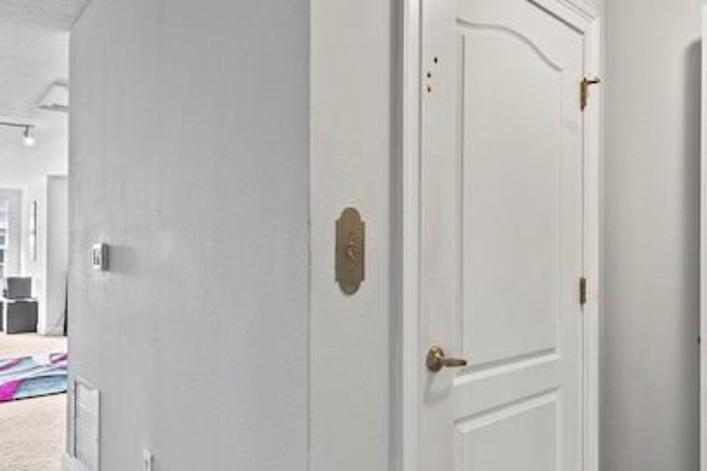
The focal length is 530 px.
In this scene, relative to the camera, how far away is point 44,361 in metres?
5.81

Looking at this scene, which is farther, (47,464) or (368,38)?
(47,464)

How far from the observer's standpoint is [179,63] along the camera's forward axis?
174 cm

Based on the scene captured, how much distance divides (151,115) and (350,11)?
3.18 ft

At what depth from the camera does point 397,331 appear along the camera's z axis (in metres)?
1.31

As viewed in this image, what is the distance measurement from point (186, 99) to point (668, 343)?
192cm

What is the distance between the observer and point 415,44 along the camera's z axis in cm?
138

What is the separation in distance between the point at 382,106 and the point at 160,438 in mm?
1315

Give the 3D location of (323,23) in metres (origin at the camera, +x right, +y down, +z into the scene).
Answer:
(-0.07, -0.46, 1.20)

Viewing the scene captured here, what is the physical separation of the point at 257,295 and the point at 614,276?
1538 mm

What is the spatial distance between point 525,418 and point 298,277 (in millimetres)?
1019

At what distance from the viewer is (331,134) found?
3.96 feet

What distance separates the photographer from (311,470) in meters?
1.12

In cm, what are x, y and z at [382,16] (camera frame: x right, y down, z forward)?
(7, -53, 133)

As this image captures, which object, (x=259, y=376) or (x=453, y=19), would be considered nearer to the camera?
(x=259, y=376)

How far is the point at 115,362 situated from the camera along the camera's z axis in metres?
2.16

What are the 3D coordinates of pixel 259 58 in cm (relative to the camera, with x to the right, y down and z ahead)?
(-24, -44, 134)

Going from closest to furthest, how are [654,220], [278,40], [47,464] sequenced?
[278,40], [654,220], [47,464]

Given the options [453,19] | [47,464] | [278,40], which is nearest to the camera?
[278,40]

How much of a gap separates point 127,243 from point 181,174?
559mm

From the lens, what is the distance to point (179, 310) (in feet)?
5.49

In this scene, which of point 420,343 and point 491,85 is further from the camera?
point 491,85

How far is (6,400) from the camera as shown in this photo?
4212 millimetres
